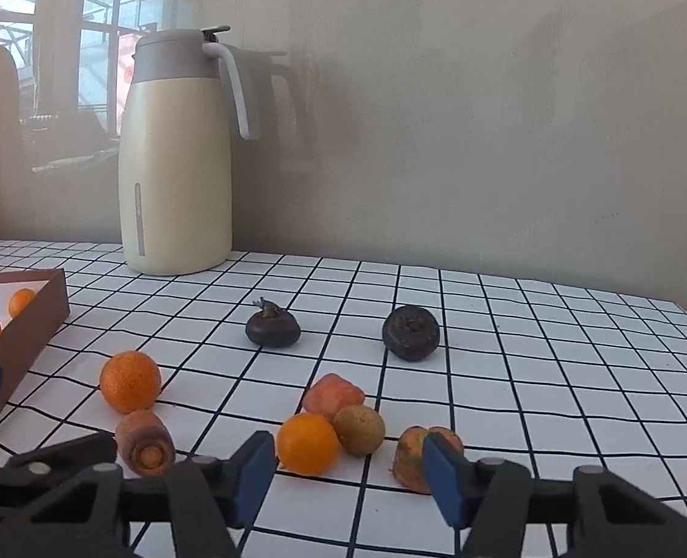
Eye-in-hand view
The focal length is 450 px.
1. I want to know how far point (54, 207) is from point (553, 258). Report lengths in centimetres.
Approx. 76.0 centimetres
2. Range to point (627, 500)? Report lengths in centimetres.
Approx. 6.7 centimetres
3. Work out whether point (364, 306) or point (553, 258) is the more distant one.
Point (553, 258)
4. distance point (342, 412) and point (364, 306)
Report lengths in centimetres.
Approx. 19.8 centimetres
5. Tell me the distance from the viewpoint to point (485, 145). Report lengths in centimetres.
Approx. 51.3 centimetres
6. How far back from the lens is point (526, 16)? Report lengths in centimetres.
Approx. 45.3 centimetres
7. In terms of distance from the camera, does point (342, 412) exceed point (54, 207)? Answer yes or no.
No
